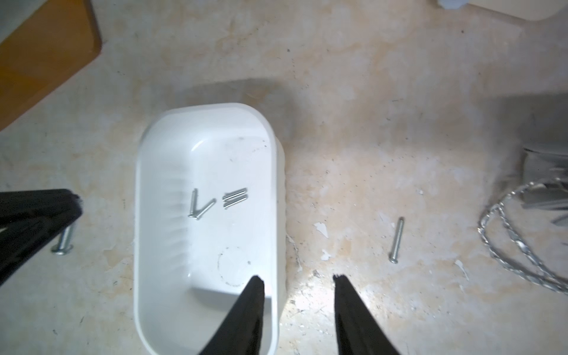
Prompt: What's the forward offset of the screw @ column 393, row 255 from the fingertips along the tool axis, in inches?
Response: 3.6 in

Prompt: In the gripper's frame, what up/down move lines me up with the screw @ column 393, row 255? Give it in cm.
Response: Down by 7.8 cm

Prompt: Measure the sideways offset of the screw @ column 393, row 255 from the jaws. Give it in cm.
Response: Right by 11.1 cm

